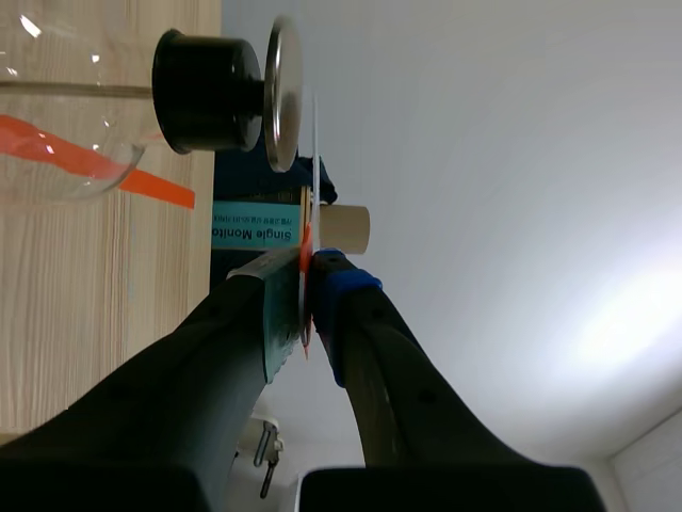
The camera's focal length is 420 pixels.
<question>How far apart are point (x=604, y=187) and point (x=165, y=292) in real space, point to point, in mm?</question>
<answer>1064mm.</answer>
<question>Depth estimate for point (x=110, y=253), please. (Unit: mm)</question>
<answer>303mm.</answer>
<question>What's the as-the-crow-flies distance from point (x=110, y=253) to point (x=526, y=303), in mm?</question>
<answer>1315mm.</answer>
